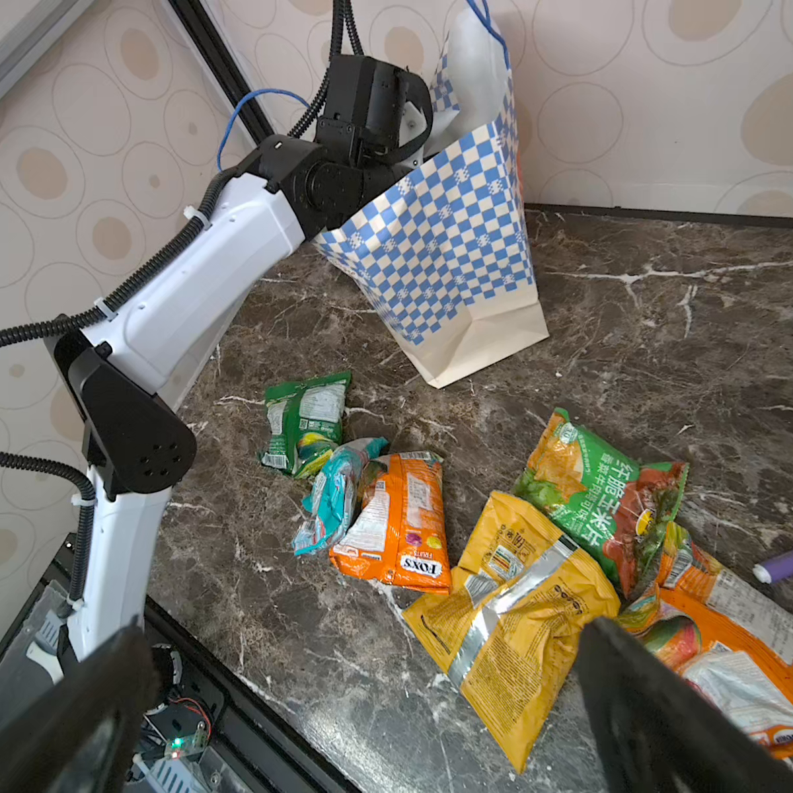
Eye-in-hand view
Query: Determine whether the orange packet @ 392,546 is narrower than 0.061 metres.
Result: no
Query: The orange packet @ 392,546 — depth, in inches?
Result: roughly 18.4 inches
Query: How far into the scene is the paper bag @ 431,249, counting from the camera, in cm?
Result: roughly 41.2 centimetres
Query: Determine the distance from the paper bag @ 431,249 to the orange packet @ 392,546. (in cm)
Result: roughly 28.3 centimetres
